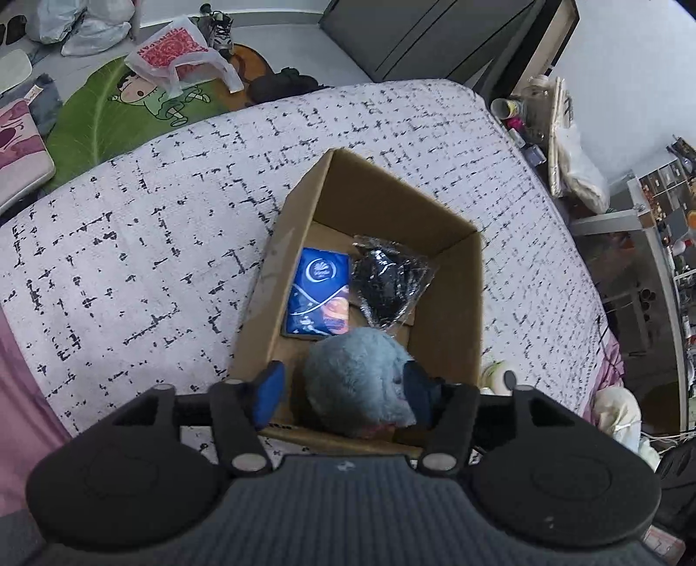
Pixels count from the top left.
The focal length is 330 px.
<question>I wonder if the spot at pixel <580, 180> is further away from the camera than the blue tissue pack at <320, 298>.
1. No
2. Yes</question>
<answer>2</answer>
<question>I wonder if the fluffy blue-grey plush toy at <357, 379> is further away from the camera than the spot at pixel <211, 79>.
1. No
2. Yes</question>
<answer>1</answer>
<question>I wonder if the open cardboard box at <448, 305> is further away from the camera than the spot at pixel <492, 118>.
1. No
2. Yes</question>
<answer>1</answer>
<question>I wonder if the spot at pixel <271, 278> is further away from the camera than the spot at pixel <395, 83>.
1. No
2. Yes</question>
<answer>1</answer>
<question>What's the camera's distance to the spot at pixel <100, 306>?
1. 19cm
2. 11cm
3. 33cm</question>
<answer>1</answer>
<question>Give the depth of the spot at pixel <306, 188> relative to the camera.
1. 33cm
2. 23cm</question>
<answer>2</answer>
